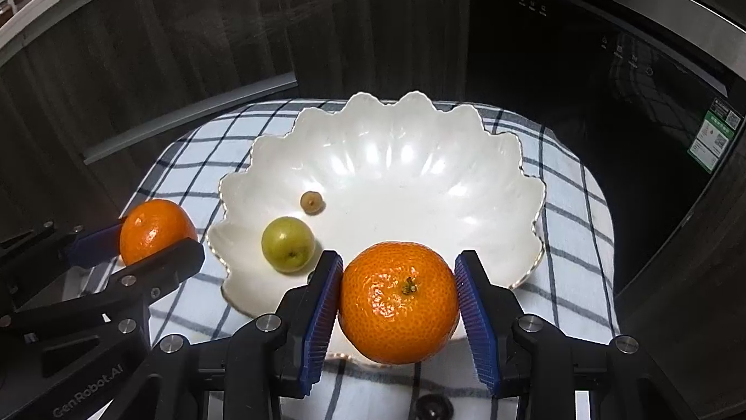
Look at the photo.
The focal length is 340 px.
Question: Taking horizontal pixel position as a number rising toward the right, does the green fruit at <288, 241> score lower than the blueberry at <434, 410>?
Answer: yes

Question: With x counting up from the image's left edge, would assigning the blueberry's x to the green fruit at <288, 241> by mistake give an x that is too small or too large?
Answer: too large

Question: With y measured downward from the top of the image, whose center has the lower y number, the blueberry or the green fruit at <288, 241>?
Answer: the green fruit

